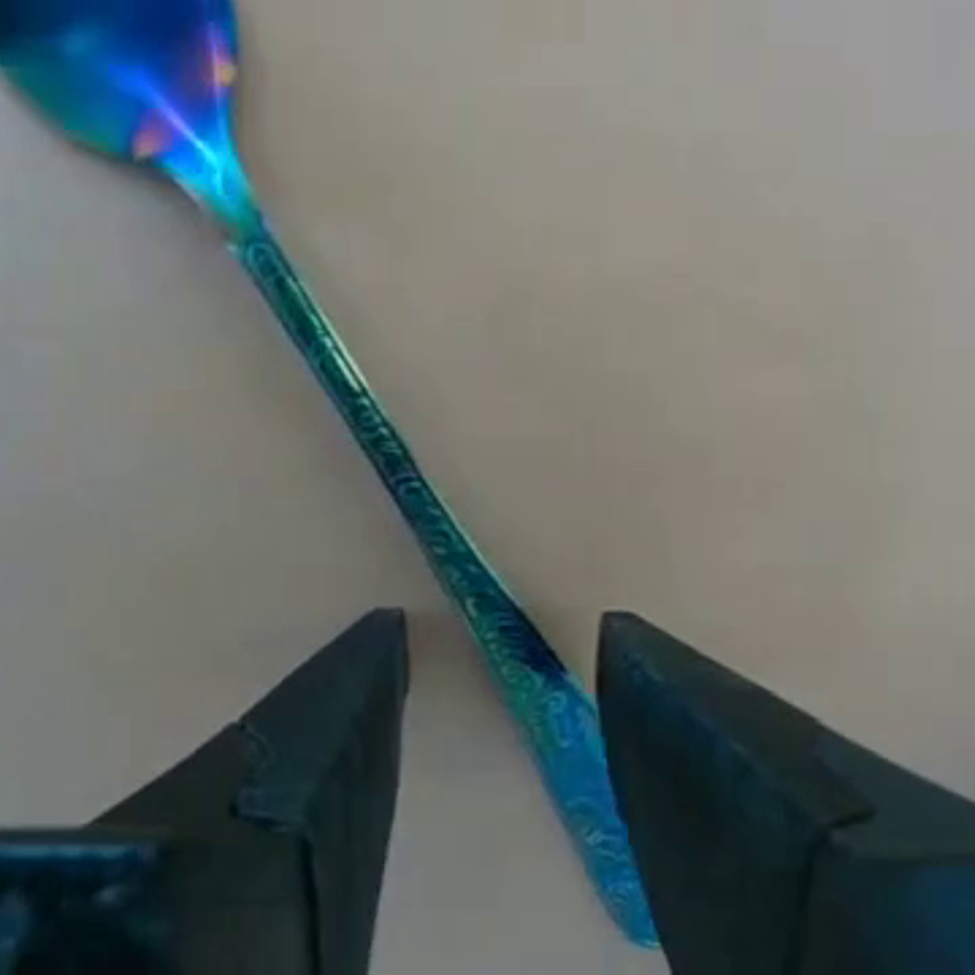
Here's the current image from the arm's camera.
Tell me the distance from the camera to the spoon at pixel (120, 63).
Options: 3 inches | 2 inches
3 inches
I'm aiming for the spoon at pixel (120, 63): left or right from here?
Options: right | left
left
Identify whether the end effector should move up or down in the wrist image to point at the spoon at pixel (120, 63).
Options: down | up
up
